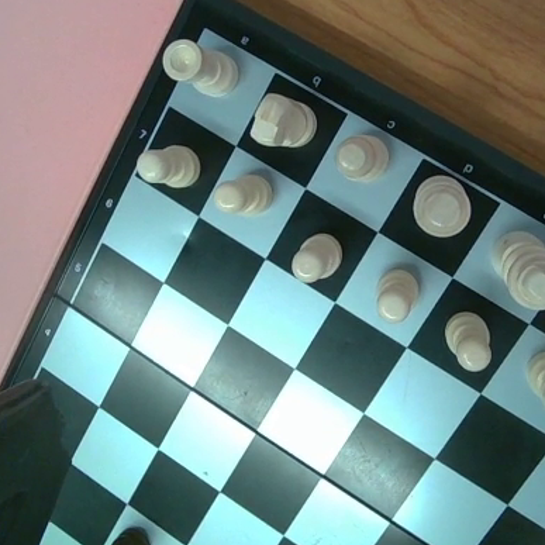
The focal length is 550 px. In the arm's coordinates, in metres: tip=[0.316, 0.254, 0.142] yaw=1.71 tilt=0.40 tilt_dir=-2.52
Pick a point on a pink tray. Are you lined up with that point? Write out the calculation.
Pink tray: pixel (27, 6)
Going straight down, the gripper lands at: (382, 306)
Error right in the picture ≈ -0.159 m
Error up in the picture ≈ 0.115 m
Picture right, in the arm's axes = (cos(yaw), sin(yaw)) = (cos(1.71), sin(1.71)) = (-0.139, 0.990)
Picture up, in the arm's axes = (-sin(yaw), cos(yaw)) = (-0.990, -0.139)
Move = error right * picture right + error up * picture up = -0.159 * (-0.139, 0.990) + 0.115 * (-0.990, -0.139) = (-0.092, -0.173) m
Goal = tip + move = (0.316, 0.254) + (-0.092, -0.173) = (0.224, 0.081) m
Length of the move = sqrt((-0.092)^2 + (-0.173)^2) = 0.196 m
Lined up (within 0.02 m)? 0.196 >= 0.02, so no
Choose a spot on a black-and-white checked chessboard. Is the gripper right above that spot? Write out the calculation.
Black-and-white checked chessboard: pixel (255, 421)
Going straight down, the gripper lands at: (382, 306)
Error right in the picture ≈ -0.052 m
Error up in the picture ≈ -0.057 m
Picture right, in the arm's axes = (cos(yaw), sin(yaw)) = (cos(1.71), sin(1.71)) = (-0.139, 0.990)
Picture up, in the arm's axes = (-sin(yaw), cos(yaw)) = (-0.990, -0.139)
Move = error right * picture right + error up * picture up = -0.052 * (-0.139, 0.990) + (-0.057) * (-0.990, -0.139) = (0.064, -0.044) m
Goal = tip + move = (0.316, 0.254) + (0.064, -0.044) = (0.380, 0.210) m
Length of the move = sqrt(0.064^2 + (-0.044)^2) = 0.078 m
Lined up (within 0.02 m)? 0.078 >= 0.02, so no
